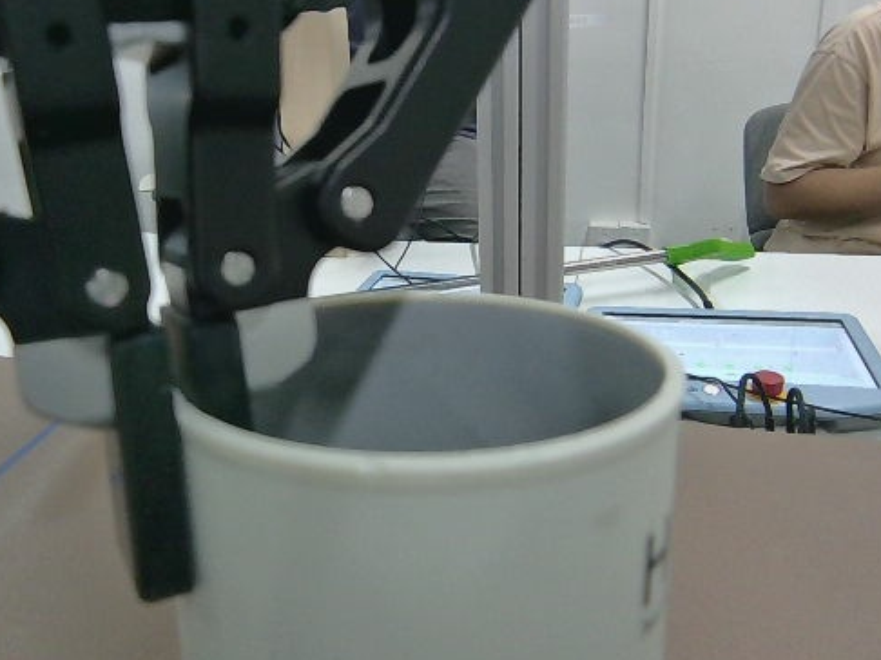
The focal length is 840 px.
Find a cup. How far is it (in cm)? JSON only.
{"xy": [437, 514], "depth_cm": 9.5}
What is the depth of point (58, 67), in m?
0.108
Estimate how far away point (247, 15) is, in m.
0.113
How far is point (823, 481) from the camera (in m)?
0.581
